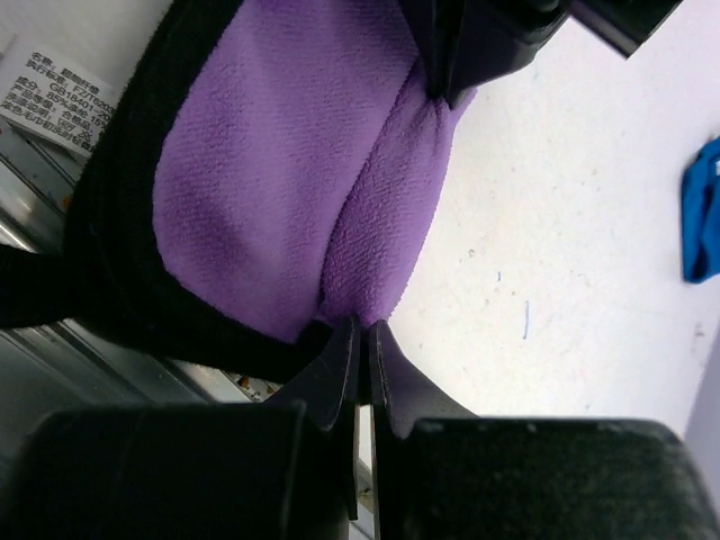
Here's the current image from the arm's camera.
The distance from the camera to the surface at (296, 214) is 154 millimetres.
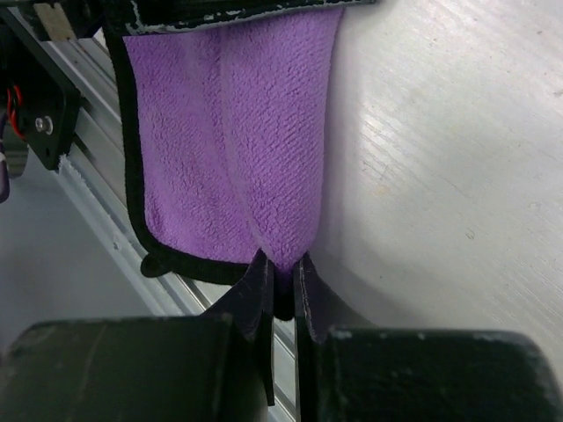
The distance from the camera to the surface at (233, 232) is 155 millimetres.
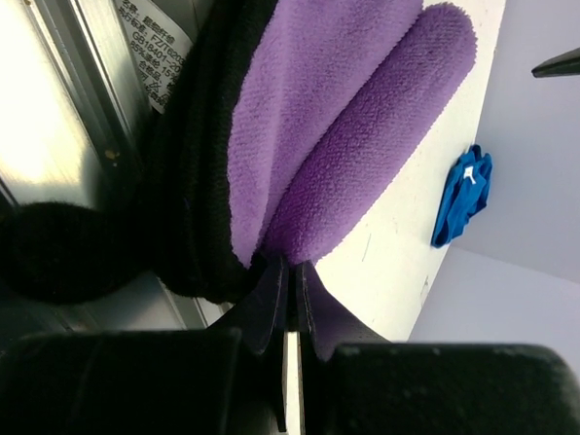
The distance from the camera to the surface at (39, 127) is 79 millimetres.
